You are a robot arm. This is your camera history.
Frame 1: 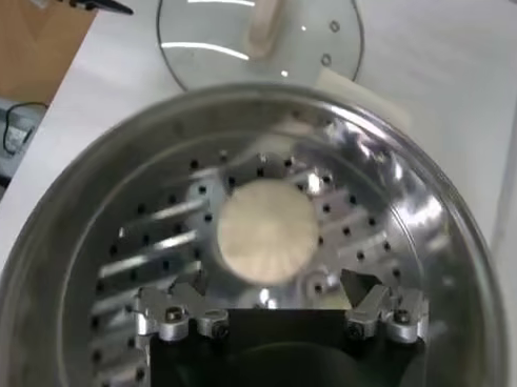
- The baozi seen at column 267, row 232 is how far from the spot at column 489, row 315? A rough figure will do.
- approximately 15 centimetres
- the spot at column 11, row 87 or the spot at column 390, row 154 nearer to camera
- the spot at column 390, row 154
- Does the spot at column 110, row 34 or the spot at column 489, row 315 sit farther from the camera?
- the spot at column 110, row 34
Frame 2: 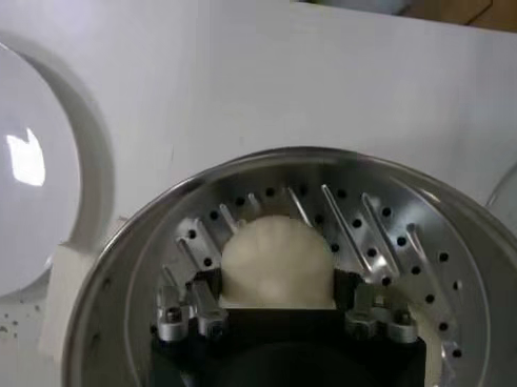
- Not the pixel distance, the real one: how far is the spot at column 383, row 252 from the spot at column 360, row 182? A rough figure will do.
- approximately 6 centimetres
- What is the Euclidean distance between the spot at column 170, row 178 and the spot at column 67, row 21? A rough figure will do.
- approximately 21 centimetres
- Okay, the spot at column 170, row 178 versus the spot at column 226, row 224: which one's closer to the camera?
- the spot at column 226, row 224
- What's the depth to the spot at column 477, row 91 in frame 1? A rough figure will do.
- approximately 50 centimetres
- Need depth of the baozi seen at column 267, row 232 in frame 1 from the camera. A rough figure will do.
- approximately 24 centimetres
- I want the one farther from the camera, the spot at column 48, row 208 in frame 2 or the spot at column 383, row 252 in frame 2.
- the spot at column 48, row 208 in frame 2
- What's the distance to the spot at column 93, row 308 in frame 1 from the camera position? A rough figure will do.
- approximately 25 centimetres
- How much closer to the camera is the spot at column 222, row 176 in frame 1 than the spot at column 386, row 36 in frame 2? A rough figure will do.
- 9 centimetres
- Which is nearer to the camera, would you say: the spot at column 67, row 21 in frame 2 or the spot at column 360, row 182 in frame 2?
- the spot at column 360, row 182 in frame 2
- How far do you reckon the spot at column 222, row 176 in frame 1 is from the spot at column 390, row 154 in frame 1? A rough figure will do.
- approximately 13 centimetres
